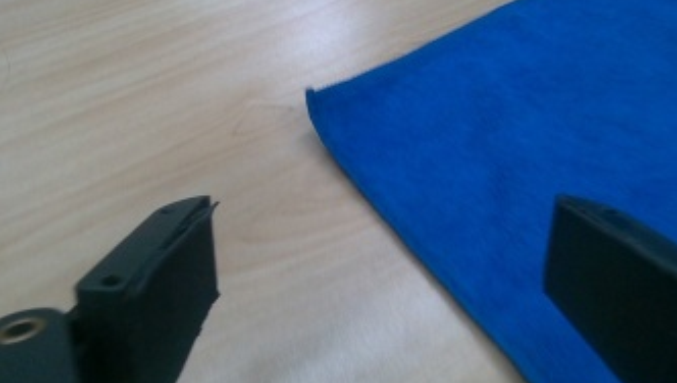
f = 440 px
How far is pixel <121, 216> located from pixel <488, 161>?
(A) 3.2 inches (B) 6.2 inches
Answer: B
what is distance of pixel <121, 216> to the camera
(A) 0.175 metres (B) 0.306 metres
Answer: A
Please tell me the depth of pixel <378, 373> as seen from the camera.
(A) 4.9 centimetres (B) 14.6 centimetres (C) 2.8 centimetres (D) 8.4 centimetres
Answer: B
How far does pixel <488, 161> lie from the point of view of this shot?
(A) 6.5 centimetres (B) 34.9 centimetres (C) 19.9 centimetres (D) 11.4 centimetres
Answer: C
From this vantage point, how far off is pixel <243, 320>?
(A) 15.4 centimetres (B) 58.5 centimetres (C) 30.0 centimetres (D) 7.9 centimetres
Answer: A
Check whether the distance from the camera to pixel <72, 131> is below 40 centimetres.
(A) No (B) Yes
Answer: B
